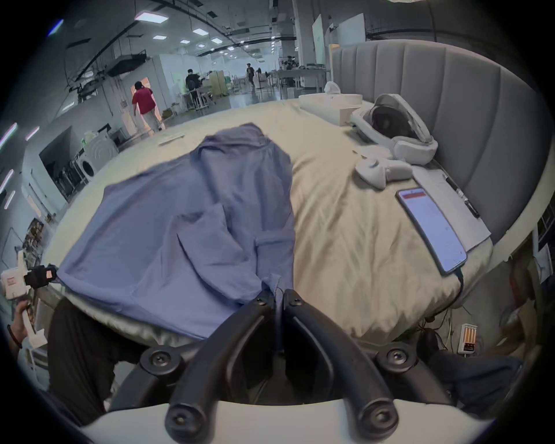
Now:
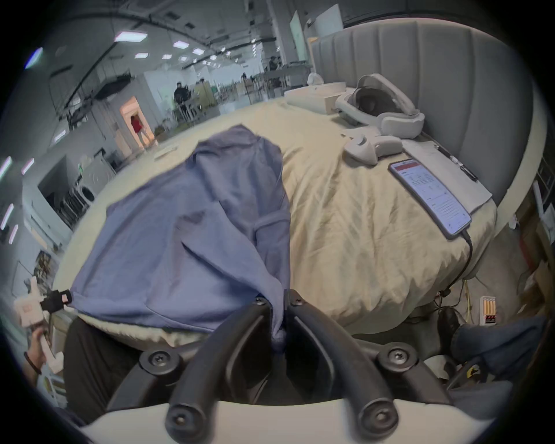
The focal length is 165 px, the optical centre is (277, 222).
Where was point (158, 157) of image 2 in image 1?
[163, 143]
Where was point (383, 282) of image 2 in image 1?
[375, 312]
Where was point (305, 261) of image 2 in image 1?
[304, 283]
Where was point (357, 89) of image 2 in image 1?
[374, 106]
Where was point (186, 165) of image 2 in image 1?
[190, 158]
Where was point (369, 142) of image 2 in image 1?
[381, 167]
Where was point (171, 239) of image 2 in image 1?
[169, 239]
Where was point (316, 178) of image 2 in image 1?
[323, 196]
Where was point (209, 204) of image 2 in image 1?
[210, 205]
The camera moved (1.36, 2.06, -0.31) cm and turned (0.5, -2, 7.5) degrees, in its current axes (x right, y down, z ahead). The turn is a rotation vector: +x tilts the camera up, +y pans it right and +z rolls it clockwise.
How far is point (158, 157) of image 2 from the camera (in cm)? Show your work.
In image 1: (163, 143)
Lens distortion: too large to triangulate
Estimated depth ≈ 60.3 cm
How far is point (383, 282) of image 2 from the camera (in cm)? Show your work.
In image 1: (375, 312)
Lens distortion: too large to triangulate
Estimated depth ≈ 13.1 cm
